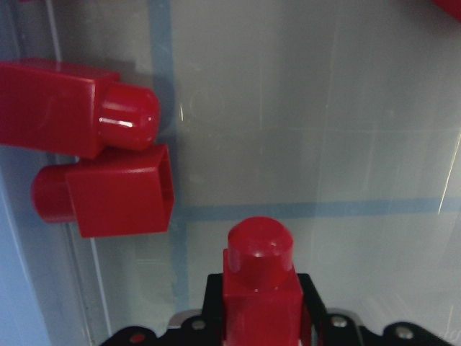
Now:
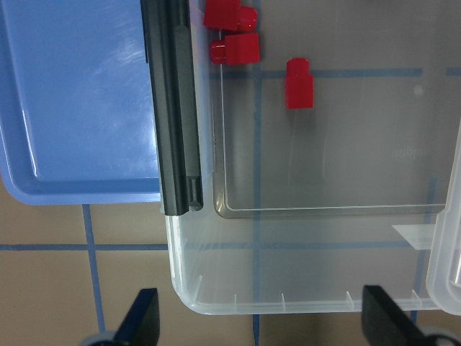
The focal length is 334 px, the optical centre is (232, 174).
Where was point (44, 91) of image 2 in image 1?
out of view
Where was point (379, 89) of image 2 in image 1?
[428, 236]
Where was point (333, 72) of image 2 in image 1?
[341, 208]
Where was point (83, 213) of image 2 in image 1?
out of view
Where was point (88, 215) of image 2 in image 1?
out of view
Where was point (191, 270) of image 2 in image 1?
out of view
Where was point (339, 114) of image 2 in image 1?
[347, 279]
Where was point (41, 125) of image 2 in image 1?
out of view
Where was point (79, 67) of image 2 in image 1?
out of view
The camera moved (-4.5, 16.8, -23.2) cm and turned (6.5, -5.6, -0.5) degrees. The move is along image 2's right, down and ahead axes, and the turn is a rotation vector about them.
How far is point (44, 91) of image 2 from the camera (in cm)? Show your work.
In image 1: out of view, so can't triangulate
Depth: about 42.4 cm
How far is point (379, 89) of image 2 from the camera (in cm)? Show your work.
In image 1: (428, 236)
Lens distortion: small
Without the rotation = (428, 236) rotated by (-6.5, 5.6, 0.5) degrees = (481, 284)
Disparity in y = 284 - 89 = 195 px
Pixels from centre = 284 - 174 = 110 px
Depth = (focal length * move down - pixels from centre * move ahead) / disparity = (334 * 16.8 - 110 * (-23.2)) / 195 = (5611.2 - (-2552)) / 195 = 8163.2 / 195 = 41.9 cm
